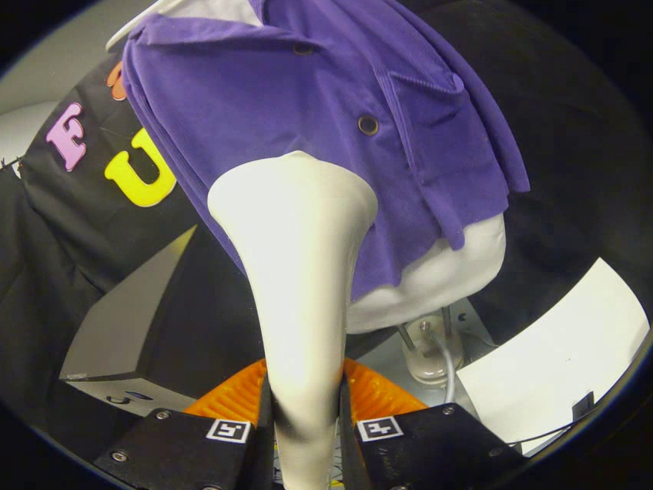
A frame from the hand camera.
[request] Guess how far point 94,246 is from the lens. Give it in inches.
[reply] Roughly 29.5 inches.
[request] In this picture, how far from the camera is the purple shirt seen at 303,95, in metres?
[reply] Maybe 0.193 metres.
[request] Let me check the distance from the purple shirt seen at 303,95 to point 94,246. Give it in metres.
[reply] Looks like 1.138 metres.
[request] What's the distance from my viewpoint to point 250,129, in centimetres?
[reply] About 20.4 centimetres from the camera.
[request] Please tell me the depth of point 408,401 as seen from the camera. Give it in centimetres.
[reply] Around 8.2 centimetres.
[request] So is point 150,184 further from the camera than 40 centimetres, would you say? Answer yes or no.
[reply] Yes.
